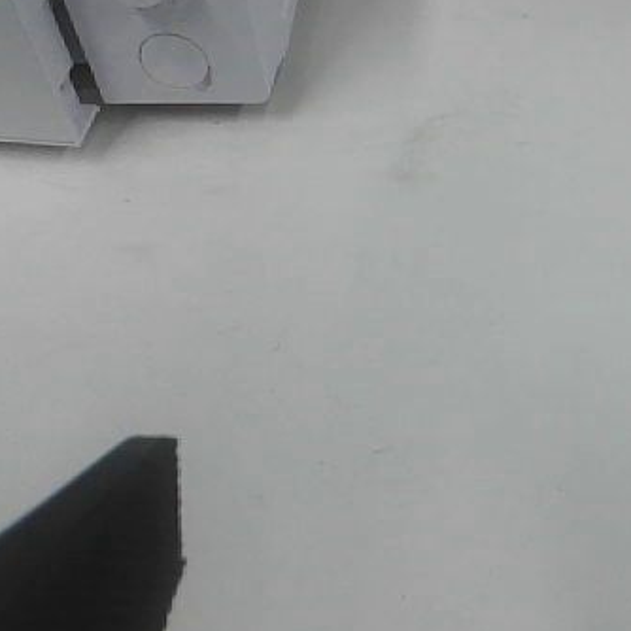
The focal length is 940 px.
[request] When the gripper slides sideways to push the round release button at (172, 61), which side of the gripper trails, left or right, from the camera's view?
[reply] Right.
[request] If the gripper swept sideways toward the round release button at (172, 61), which of its sides, right or left, would the gripper reach last, as seen from the camera?
[reply] Left.
